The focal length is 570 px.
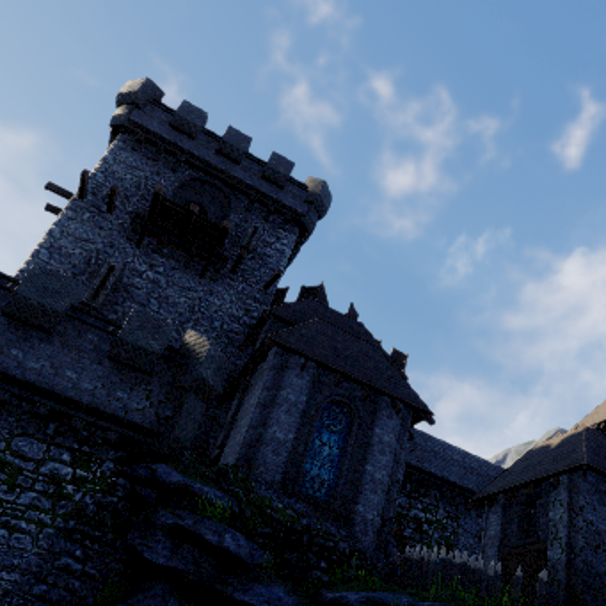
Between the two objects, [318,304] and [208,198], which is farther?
[208,198]

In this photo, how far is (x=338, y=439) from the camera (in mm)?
20489

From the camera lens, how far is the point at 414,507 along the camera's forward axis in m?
33.7

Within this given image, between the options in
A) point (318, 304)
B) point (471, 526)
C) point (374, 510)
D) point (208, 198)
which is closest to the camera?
point (374, 510)

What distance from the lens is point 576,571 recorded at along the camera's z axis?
58.7ft

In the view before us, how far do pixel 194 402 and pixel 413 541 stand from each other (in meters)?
20.6

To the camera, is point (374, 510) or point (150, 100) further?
point (150, 100)

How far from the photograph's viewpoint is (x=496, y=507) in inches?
918

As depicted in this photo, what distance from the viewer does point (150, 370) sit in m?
18.2

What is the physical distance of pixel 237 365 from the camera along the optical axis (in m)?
26.4

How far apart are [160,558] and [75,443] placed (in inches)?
170

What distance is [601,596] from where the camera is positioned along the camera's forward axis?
17452 mm

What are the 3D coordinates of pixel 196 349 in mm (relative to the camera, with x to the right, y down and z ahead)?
(-3400, 1596, 19297)

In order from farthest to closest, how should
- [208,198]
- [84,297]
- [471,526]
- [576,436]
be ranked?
[471,526], [208,198], [84,297], [576,436]

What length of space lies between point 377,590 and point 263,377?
862 cm

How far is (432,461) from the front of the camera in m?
35.2

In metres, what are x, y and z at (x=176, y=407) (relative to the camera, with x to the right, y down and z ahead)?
(-3.84, 3.34, 18.23)

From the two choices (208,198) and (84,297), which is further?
(208,198)

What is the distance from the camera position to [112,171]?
29.0 m

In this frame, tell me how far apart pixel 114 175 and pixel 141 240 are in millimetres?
3860

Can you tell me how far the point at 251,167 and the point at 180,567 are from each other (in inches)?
865

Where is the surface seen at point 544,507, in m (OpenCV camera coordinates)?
(9.56, 8.11, 20.85)

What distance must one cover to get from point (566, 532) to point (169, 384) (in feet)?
48.5
